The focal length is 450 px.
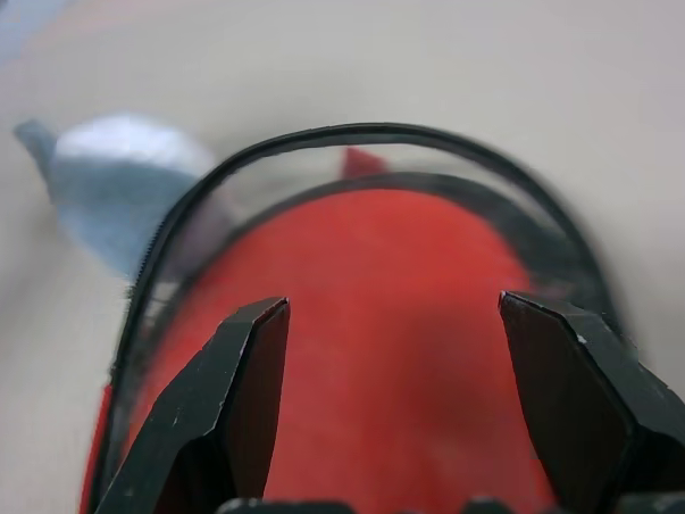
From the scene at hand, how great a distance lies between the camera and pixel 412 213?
174mm

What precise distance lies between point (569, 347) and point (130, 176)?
0.585 feet

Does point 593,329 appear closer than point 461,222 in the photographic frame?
Yes

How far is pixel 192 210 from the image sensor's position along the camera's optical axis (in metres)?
0.199

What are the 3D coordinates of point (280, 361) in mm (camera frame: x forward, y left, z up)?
(92, 13, -21)

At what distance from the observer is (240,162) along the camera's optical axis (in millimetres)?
224

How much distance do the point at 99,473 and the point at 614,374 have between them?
6.83 inches

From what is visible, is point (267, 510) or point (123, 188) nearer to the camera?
point (267, 510)

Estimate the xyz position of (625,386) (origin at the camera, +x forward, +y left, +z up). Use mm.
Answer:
(64, -41, -19)

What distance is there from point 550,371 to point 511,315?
17 mm

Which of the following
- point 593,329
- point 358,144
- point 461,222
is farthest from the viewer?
point 358,144

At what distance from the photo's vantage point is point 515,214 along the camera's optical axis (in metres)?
0.160

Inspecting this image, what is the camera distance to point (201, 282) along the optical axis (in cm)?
18.6

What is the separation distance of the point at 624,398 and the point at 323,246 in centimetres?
12.3

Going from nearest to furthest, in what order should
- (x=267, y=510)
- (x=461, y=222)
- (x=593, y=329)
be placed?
(x=267, y=510)
(x=593, y=329)
(x=461, y=222)

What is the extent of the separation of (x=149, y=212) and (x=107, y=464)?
3.97 inches

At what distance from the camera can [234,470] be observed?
0.064 metres

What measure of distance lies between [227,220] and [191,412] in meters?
0.144

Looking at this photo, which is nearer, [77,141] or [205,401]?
[205,401]

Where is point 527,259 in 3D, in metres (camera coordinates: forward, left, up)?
(0.143, -0.059, -0.001)

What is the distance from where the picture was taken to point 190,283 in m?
0.193

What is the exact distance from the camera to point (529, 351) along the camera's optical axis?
3.43 inches

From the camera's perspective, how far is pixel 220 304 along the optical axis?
0.177 m
